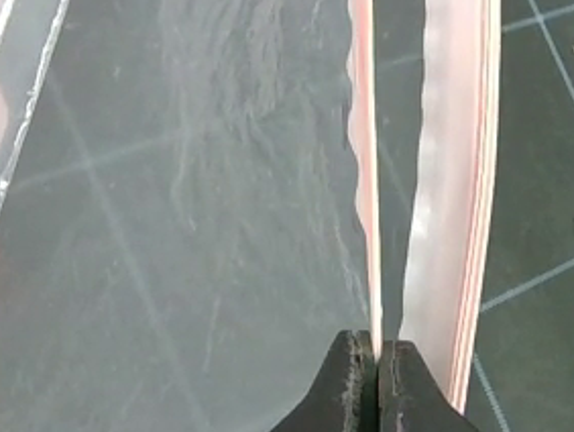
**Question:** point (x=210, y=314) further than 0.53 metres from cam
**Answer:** nope

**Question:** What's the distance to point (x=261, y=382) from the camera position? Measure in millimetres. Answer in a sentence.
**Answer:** From where the picture was taken, point (x=261, y=382) is about 288 millimetres away.

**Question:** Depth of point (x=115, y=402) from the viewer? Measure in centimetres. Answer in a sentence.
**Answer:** From the lens, point (x=115, y=402) is about 27.4 centimetres away.

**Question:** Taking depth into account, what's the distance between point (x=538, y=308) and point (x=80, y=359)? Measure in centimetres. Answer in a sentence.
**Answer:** Going straight from point (x=538, y=308) to point (x=80, y=359) covers 18.1 centimetres.

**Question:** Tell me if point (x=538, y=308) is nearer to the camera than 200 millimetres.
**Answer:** nope

